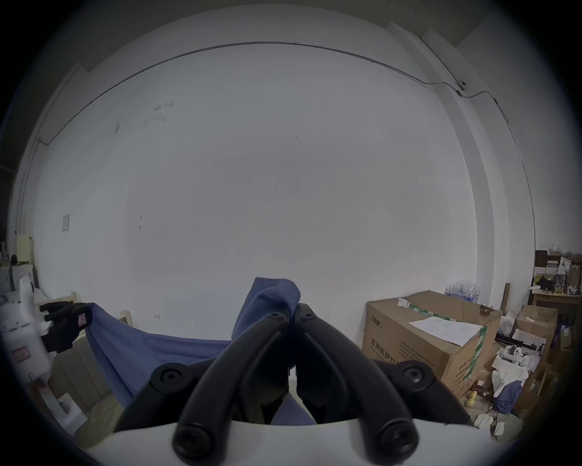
Question: How far off is the surface at column 304, row 113 from the surface at column 215, row 202 in millimeters?
Answer: 770 mm

Question: Need depth of the surface at column 215, row 202 from the camera. Answer in millimeters.
Answer: 840 mm

Question: Is distance camera to the surface at column 250, row 189 smaller than 2000 mm?
Answer: Yes

Question: Okay, the surface at column 403, row 315 versus the surface at column 304, row 113: which one's closer to the camera?
Answer: The surface at column 403, row 315

Question: I want to know how far the surface at column 322, row 241 is from the camera. Answer in millimeters.
Answer: 884 mm

Question: does the camera sit more than 2000 mm from the surface at column 282, row 115
Answer: No

Question: Depth of the surface at column 319, row 103 from the viewer in millimeters?
Answer: 931 mm

